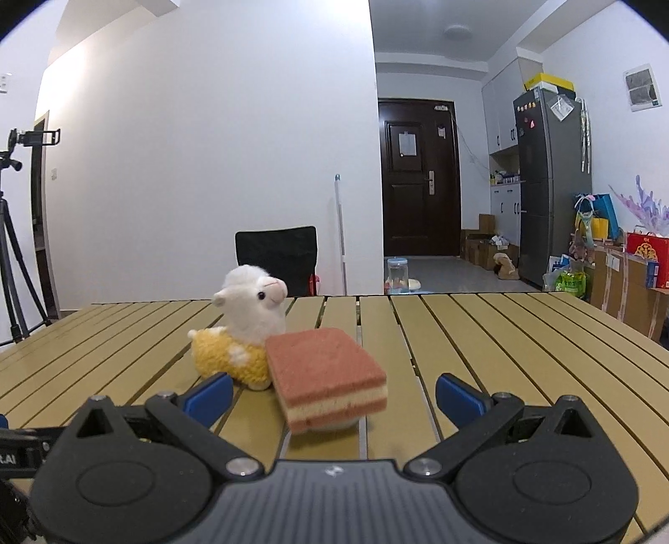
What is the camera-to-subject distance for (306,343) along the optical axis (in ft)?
0.78

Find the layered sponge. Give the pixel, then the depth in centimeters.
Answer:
(328, 379), 19.3 centimeters

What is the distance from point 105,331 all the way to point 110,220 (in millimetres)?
1858

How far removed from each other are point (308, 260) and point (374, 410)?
1.10 meters

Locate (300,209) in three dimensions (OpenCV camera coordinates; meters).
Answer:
(-0.202, -0.519, 1.664)

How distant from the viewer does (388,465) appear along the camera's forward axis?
5.6 cm

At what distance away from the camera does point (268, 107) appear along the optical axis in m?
1.51

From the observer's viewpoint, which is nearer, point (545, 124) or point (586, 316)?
point (586, 316)

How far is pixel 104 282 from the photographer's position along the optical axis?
6.105ft

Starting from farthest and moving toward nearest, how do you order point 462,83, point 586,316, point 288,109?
1. point 462,83
2. point 288,109
3. point 586,316

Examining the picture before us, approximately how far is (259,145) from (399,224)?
2561 millimetres

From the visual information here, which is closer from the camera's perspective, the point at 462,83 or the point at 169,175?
the point at 169,175

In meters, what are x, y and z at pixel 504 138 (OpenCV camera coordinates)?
(1.985, -1.933, 2.898)

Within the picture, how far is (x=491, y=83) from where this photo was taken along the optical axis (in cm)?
282.8

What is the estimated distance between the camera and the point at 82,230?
5.775ft

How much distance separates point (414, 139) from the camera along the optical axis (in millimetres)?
3502

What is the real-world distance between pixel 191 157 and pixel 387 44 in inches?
120.99

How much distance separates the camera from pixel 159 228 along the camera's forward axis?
1.73 metres
